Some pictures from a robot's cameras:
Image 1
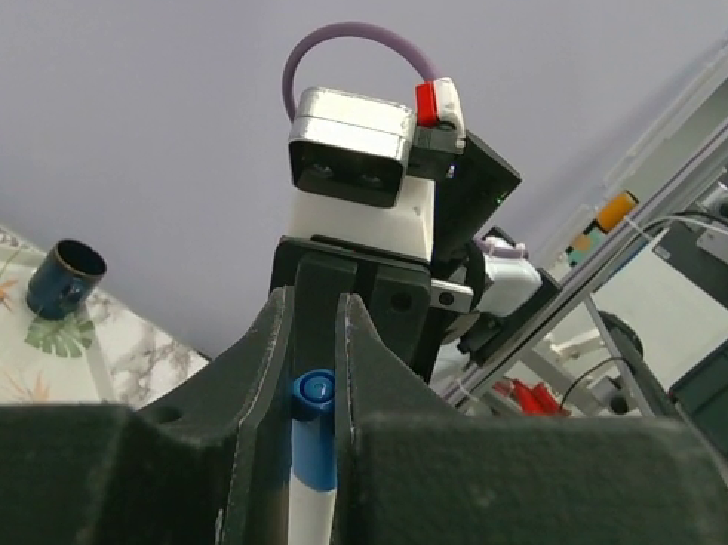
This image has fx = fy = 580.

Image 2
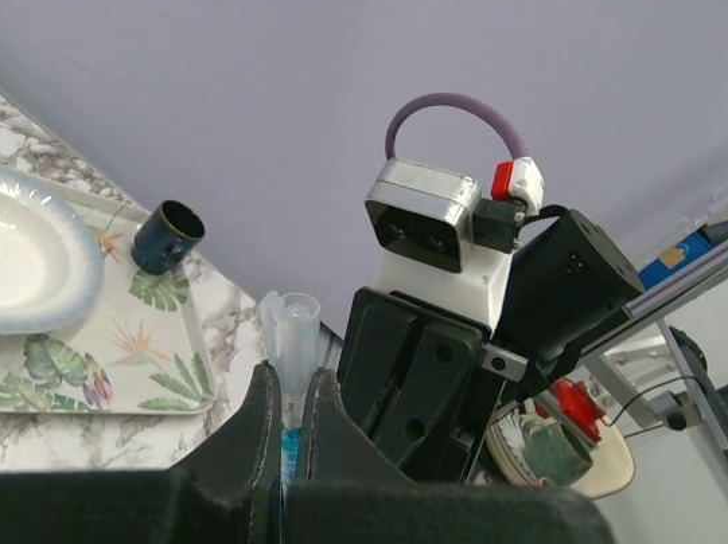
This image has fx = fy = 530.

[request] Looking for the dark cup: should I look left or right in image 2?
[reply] left
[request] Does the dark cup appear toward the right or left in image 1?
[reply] left
